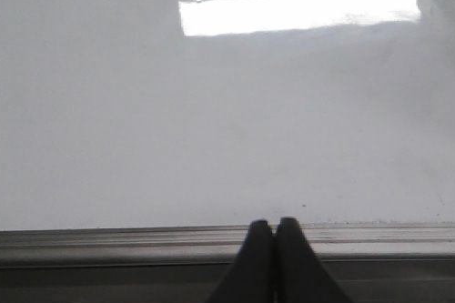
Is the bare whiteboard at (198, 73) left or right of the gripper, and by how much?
Left: 4.8 centimeters
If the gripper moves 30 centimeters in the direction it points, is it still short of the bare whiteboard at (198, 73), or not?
No
